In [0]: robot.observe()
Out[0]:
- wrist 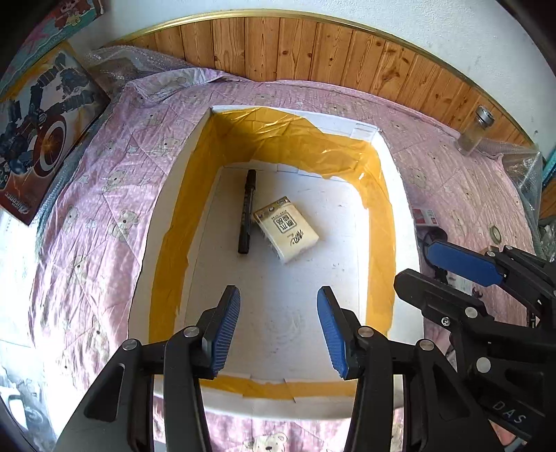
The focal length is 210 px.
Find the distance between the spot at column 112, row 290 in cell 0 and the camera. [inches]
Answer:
9.1in
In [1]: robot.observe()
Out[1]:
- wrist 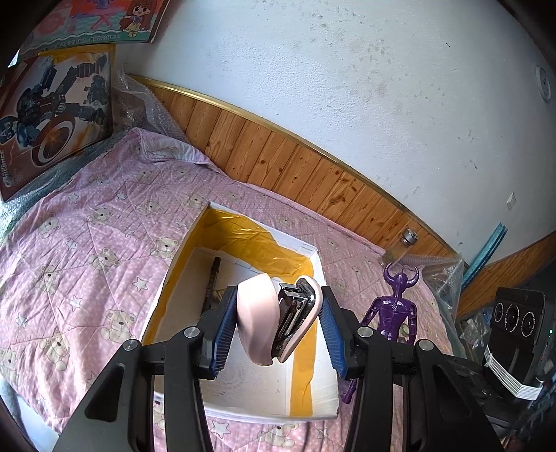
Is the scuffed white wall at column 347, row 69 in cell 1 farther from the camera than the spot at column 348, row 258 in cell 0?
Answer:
Yes
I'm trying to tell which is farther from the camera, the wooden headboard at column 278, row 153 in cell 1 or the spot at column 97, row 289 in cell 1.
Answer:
The wooden headboard at column 278, row 153 in cell 1
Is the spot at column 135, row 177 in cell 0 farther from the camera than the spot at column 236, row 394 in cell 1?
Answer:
Yes
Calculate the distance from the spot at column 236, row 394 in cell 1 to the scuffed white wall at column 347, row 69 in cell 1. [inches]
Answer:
32.6in
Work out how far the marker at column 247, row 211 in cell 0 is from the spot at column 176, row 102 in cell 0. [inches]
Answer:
15.6in
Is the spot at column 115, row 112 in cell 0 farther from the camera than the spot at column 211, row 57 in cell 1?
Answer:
No
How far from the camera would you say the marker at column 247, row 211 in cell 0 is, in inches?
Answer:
11.4in
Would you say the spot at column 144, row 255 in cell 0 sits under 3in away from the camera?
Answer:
No
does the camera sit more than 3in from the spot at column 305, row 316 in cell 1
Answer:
Yes
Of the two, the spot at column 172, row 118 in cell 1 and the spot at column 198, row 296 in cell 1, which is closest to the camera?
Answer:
The spot at column 198, row 296 in cell 1
